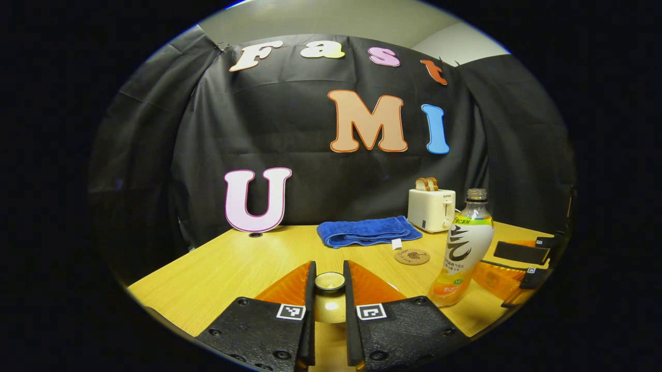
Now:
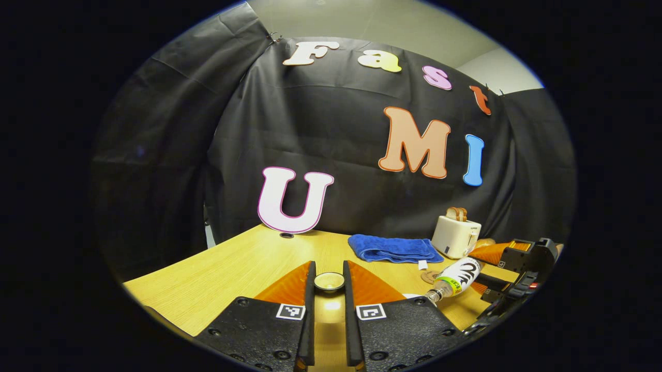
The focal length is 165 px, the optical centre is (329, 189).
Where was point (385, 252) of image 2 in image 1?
[352, 236]
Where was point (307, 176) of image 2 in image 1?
[266, 174]
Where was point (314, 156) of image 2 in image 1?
[269, 153]
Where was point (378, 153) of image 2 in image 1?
[329, 137]
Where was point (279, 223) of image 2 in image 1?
[246, 224]
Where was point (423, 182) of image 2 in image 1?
[384, 157]
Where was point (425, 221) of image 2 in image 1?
[397, 198]
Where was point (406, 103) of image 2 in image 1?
[351, 84]
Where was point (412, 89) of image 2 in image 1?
[357, 70]
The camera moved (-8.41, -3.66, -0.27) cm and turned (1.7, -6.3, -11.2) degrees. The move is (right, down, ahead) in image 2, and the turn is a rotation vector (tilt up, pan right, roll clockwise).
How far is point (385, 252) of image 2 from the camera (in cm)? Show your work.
In image 1: (352, 236)
Lens distortion: too large to triangulate
Estimated depth ≈ 45.9 cm
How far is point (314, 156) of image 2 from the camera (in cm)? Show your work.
In image 1: (269, 153)
Lens distortion: too large to triangulate
Estimated depth ≈ 66.3 cm
